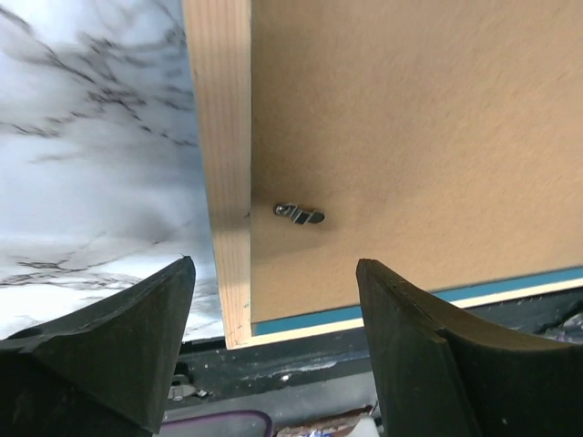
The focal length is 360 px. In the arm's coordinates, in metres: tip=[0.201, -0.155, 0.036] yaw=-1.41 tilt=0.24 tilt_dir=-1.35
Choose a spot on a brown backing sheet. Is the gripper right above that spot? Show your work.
Brown backing sheet: pixel (420, 120)
Going straight down, the gripper lands at: (268, 229)
Error right in the image ≈ 0.061 m
Error up in the image ≈ 0.049 m
Image right, in the arm's axes = (cos(yaw), sin(yaw)) = (cos(-1.41), sin(-1.41)) = (0.160, -0.987)
Image up, in the arm's axes = (-sin(yaw), cos(yaw)) = (0.987, 0.160)
Move = error right · image right + error up · image up = 0.061 · (0.160, -0.987) + 0.049 · (0.987, 0.160) = (0.058, -0.052) m
Goal = tip + move = (0.201, -0.155) + (0.058, -0.052) = (0.259, -0.207) m
Length of the move = √(0.058² + (-0.052)²) = 0.078 m
Lined up (within 0.02 m)? 0.078 ≥ 0.02, so no
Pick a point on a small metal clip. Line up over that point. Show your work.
Small metal clip: pixel (301, 216)
Going straight down, the gripper lands at: (268, 229)
Error right in the image ≈ 0.014 m
Error up in the image ≈ 0.007 m
Image right, in the arm's axes = (cos(yaw), sin(yaw)) = (cos(-1.41), sin(-1.41)) = (0.160, -0.987)
Image up, in the arm's axes = (-sin(yaw), cos(yaw)) = (0.987, 0.160)
Move = error right · image right + error up · image up = 0.014 · (0.160, -0.987) + 0.007 · (0.987, 0.160) = (0.009, -0.013) m
Goal = tip + move = (0.201, -0.155) + (0.009, -0.013) = (0.210, -0.168) m
Length of the move = √(0.009² + (-0.013)²) = 0.016 m
Lined up already (within 0.02 m)? 0.016 < 0.02, so yes
